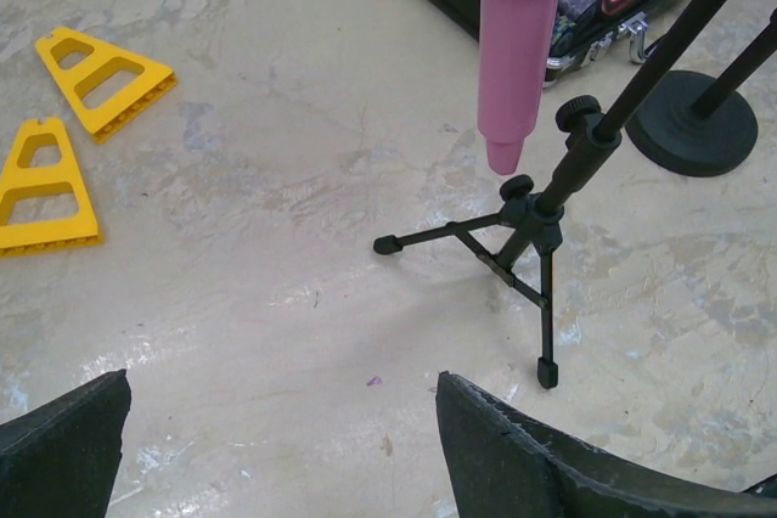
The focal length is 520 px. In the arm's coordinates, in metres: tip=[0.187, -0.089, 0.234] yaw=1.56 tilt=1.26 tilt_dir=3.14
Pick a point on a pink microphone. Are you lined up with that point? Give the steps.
Pink microphone: at (516, 29)
Where the gripper would land if it went straight down: (300, 467)
Offset right in the picture: about 0.100 m
Offset up in the picture: about 0.170 m
Picture right, in the arm's axes = (cos(yaw), sin(yaw)) = (cos(1.56), sin(1.56)) = (0.011, 1.000)
Picture up, in the arm's axes = (-sin(yaw), cos(yaw)) = (-1.000, 0.011)
Move = offset right * picture right + offset up * picture up = 0.100 * (0.011, 1.000) + 0.170 * (-1.000, 0.011) = (-0.169, 0.102) m
Target = tip + move = (0.187, -0.089) + (-0.169, 0.102) = (0.018, 0.013) m
Length of the move = sqrt((-0.169)^2 + 0.102^2) = 0.197 m
Lined up (within 0.02 m)? 0.197 >= 0.02, so no
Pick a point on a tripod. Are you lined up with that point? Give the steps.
Tripod: at (529, 213)
Where the gripper would land if it went straight down: (300, 467)
Offset right in the picture: about 0.141 m
Offset up in the picture: about 0.141 m
Picture right, in the arm's axes = (cos(yaw), sin(yaw)) = (cos(1.56), sin(1.56)) = (0.011, 1.000)
Picture up, in the arm's axes = (-sin(yaw), cos(yaw)) = (-1.000, 0.011)
Move = offset right * picture right + offset up * picture up = 0.141 * (0.011, 1.000) + 0.141 * (-1.000, 0.011) = (-0.139, 0.143) m
Target = tip + move = (0.187, -0.089) + (-0.139, 0.143) = (0.048, 0.054) m
Length of the move = sqrt((-0.139)^2 + 0.143^2) = 0.199 m
Lined up (within 0.02 m)? 0.199 >= 0.02, so no
